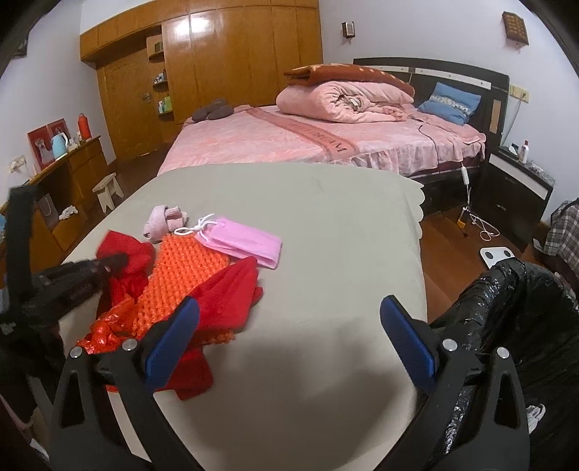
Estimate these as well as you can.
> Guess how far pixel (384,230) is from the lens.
10.2 in
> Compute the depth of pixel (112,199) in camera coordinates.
60.7 in
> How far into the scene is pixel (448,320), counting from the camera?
5.3 in
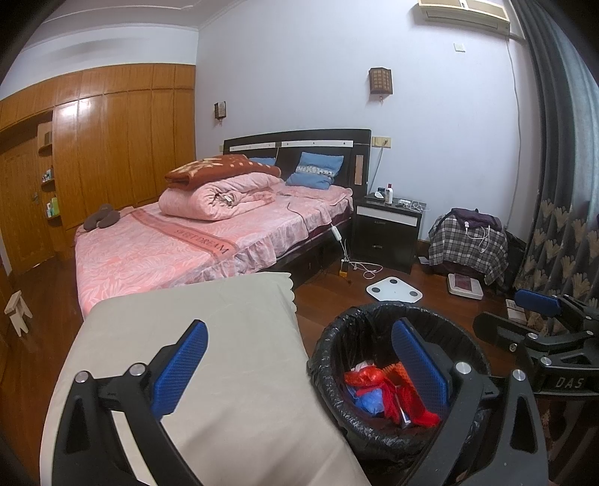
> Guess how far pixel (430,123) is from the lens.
53.1 in
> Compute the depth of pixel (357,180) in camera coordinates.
72.0 in
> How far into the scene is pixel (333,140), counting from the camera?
72.3 in
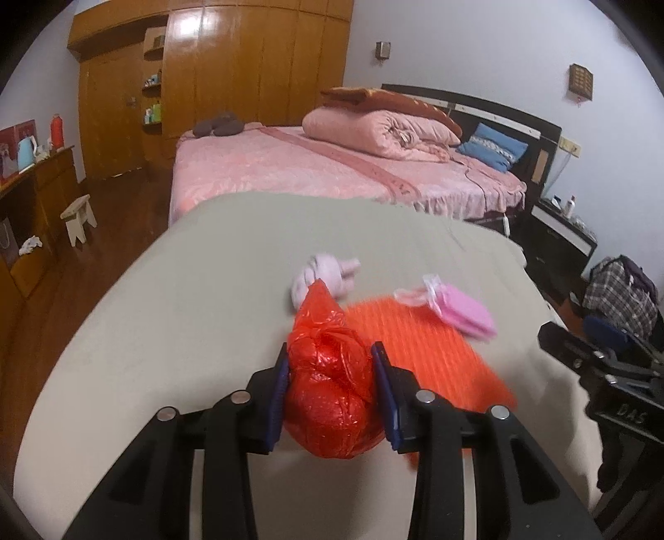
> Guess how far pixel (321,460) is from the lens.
5.0 in
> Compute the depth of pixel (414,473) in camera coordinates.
4.7 in
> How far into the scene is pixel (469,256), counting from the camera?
13.0 in
